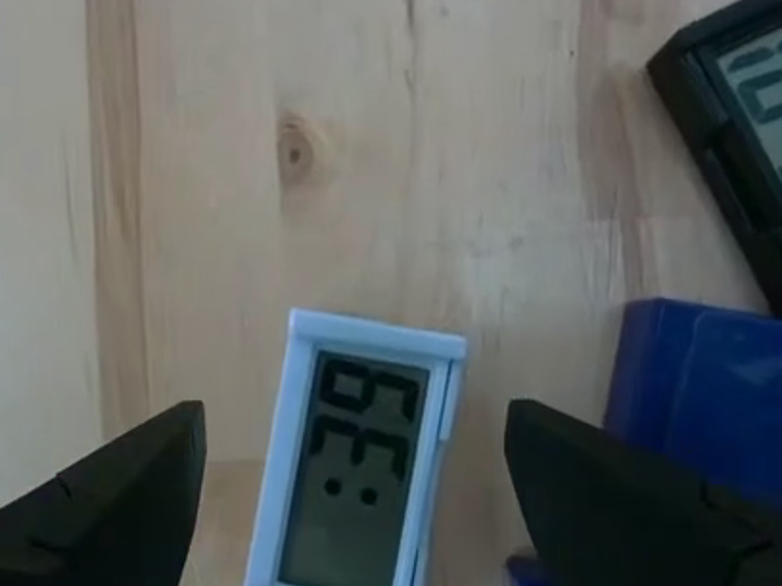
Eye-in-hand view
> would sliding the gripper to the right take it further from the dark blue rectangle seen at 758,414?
no
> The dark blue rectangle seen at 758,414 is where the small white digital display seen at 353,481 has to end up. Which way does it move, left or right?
right
